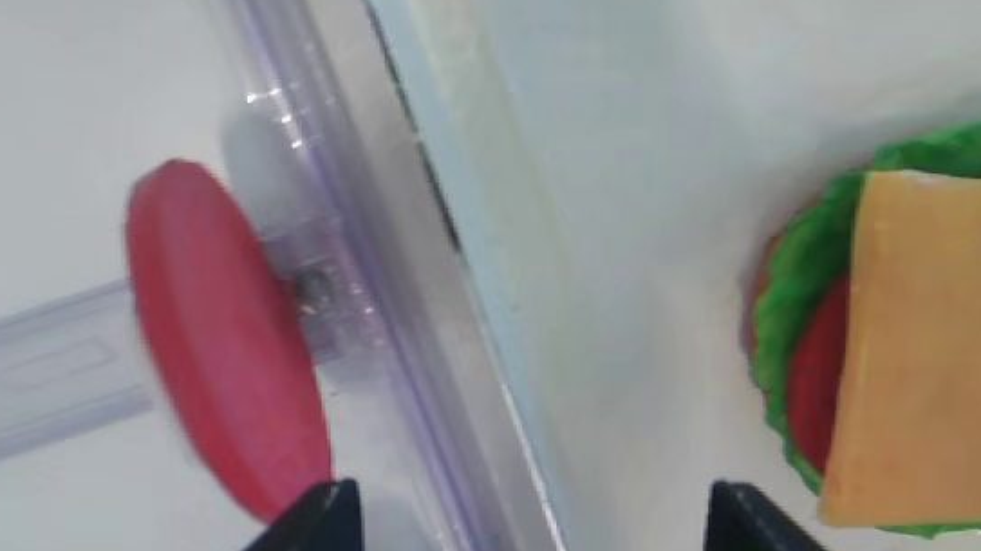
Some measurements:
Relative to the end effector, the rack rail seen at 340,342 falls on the left.
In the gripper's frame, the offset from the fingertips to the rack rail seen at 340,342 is 5.1 cm to the left, 2.4 cm down and 11.8 cm forward.
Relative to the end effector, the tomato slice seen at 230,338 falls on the left.
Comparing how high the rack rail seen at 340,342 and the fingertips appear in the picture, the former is higher.
